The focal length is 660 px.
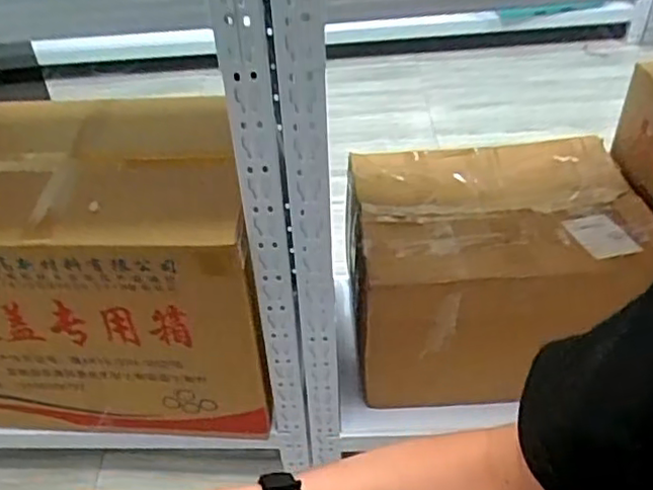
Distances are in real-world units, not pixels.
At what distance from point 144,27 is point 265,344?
0.509 metres

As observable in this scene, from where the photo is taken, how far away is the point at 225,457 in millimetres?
1306

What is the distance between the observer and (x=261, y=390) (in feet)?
3.605

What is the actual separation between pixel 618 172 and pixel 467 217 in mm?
273

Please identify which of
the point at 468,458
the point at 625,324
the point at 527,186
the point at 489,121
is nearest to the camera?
the point at 625,324

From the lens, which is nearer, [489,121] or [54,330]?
[54,330]

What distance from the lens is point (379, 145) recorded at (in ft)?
7.274

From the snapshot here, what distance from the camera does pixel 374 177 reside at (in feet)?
4.067

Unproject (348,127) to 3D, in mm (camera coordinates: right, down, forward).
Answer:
(75, -413, 2325)

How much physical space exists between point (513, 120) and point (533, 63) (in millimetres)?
346

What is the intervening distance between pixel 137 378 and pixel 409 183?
1.977 ft

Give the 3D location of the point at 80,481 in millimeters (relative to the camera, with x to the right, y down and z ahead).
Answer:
(-511, 492, 1318)

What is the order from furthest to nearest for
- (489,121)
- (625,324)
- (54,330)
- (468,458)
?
(489,121), (54,330), (468,458), (625,324)

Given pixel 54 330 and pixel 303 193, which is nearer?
pixel 303 193

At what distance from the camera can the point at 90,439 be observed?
123.0cm

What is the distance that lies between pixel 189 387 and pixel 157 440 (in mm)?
204

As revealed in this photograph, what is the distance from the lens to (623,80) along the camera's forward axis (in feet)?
7.531

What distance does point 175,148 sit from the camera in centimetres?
137.9

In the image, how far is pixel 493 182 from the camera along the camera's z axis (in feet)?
3.938

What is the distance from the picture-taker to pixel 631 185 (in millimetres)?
1107

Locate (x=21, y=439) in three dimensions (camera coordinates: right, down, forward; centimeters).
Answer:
(-60.2, 38.5, 124.5)

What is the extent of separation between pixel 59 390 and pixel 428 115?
1.596m

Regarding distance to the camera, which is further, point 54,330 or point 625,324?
point 54,330
